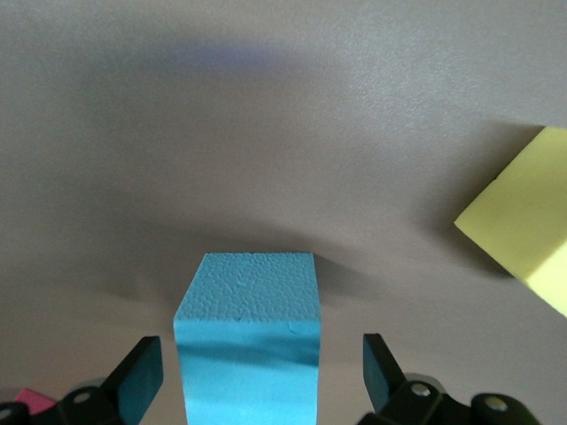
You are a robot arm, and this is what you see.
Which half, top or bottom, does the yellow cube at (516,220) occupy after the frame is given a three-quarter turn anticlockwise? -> Bottom.
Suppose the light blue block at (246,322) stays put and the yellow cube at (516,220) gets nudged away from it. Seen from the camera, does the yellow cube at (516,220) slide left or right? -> Right.
